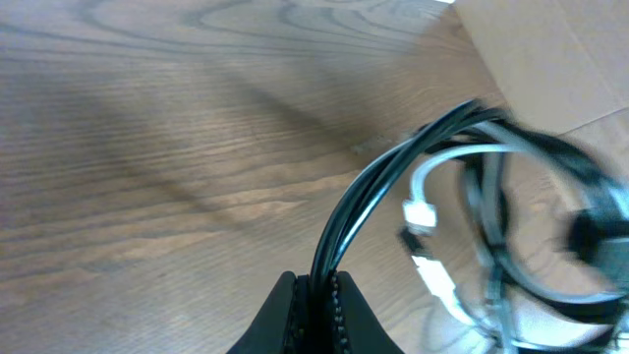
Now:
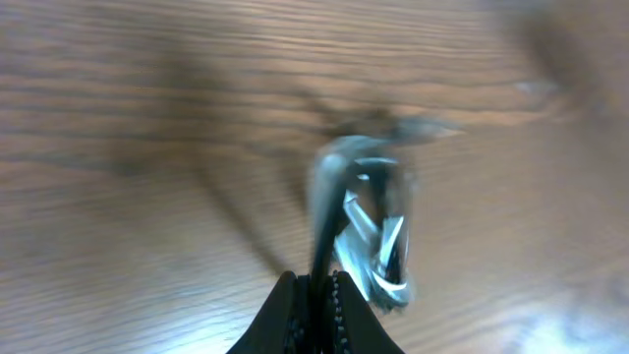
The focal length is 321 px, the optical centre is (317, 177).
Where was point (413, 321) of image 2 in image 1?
out of view
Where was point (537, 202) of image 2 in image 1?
[381, 243]
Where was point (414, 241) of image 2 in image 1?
hidden
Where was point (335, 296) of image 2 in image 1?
on the gripper
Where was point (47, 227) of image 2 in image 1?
out of view
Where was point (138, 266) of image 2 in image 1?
out of view
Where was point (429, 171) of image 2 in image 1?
[275, 243]
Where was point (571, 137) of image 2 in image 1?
[406, 180]
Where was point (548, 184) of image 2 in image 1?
[390, 225]
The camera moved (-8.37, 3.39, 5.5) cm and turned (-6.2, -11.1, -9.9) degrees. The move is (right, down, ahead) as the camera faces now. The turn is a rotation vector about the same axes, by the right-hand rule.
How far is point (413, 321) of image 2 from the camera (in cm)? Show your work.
Same point in image 1: out of view, so can't triangulate
Depth by eye ≈ 24.2 cm
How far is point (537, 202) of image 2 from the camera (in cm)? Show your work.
Same point in image 1: (381, 243)
Lens distortion: small
Without the rotation = (381, 243) rotated by (6.2, 11.1, 9.9) degrees = (437, 226)
Disparity in x = 437 - 537 = -100 px
Pixels from centre = 437 - 317 = 120 px
Depth = (focal length · move right - pixels from centre · move ahead) / disparity = (321 · (-8.37) - 120 · 5.5) / (-100) = (-2686.77 - 660) / (-100) = -3346.77 / (-100) = 33.5 cm
